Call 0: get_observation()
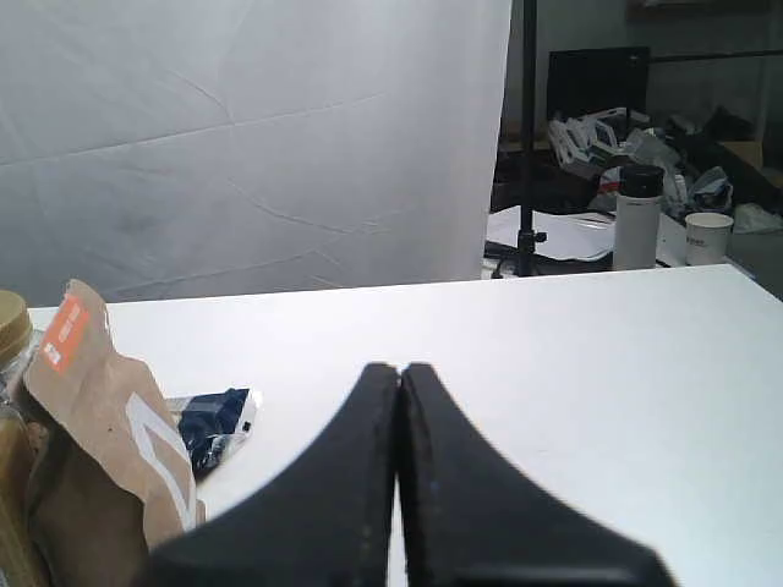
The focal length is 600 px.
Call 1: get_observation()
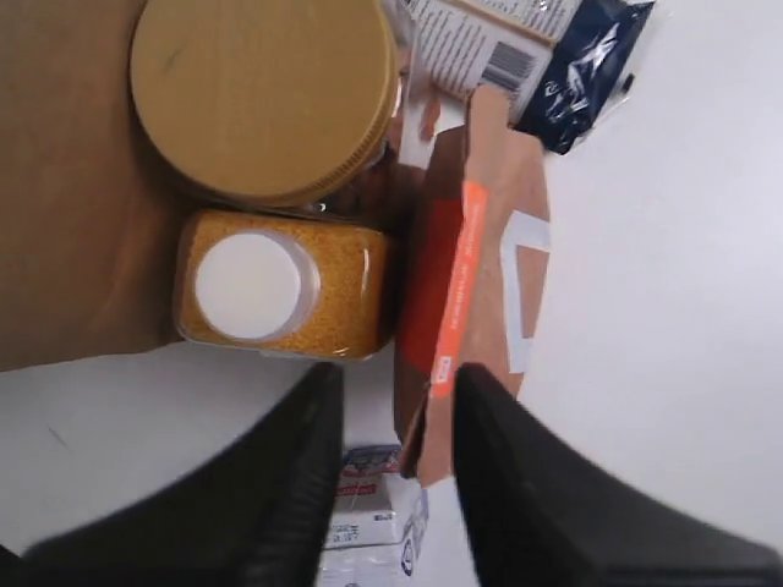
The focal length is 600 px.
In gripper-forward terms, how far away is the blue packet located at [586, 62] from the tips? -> 23.5 centimeters
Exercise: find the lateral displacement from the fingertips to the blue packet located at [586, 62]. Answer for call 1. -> right by 10.4 centimeters
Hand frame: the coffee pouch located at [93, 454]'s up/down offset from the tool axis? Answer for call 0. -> down by 8.6 centimeters
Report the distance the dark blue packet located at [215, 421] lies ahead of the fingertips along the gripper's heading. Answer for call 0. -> 28.3 centimeters
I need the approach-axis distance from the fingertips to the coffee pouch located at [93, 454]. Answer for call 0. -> 10.9 centimeters
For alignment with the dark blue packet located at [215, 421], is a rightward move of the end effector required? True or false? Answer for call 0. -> false
